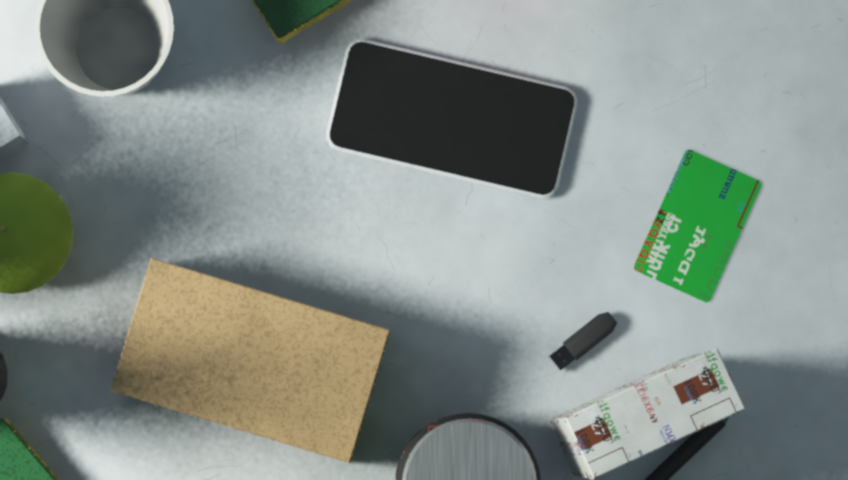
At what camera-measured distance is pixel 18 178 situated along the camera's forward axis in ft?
6.188

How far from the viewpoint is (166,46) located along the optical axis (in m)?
1.842

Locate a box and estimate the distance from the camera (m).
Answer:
[250,360], 1.864 m

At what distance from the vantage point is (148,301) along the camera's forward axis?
1.865m

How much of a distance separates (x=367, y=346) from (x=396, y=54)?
200 millimetres

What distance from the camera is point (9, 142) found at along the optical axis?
189.1 centimetres

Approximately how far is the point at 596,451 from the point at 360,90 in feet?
1.040

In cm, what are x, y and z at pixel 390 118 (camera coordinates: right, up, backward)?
(-2.1, 7.8, -193.7)

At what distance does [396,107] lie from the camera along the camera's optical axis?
1938 mm

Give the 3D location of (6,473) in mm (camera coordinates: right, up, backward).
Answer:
(-262, -147, -1900)

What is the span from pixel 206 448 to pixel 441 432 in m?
0.194

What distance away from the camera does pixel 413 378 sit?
1.935m

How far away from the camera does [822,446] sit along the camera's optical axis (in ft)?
6.352

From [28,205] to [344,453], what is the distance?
0.815 feet

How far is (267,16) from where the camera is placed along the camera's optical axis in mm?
1916
